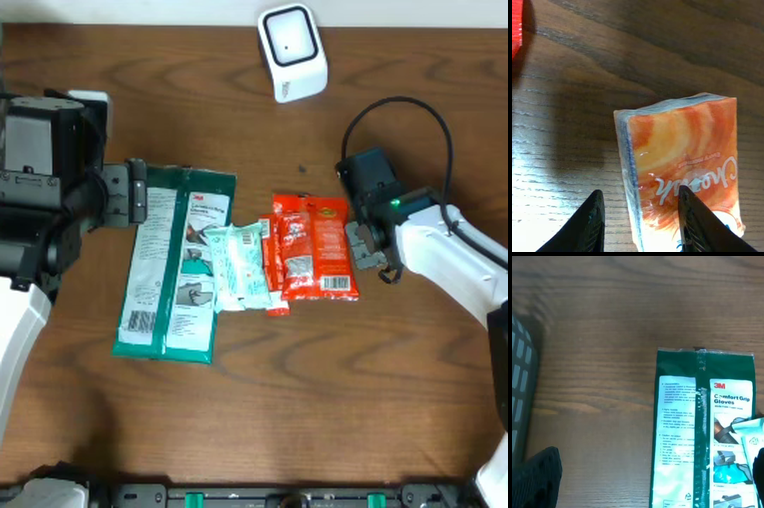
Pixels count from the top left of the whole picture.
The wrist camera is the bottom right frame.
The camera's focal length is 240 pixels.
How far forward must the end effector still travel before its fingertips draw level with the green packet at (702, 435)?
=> 6.9 in.
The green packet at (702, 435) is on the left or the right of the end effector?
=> Right, I think.
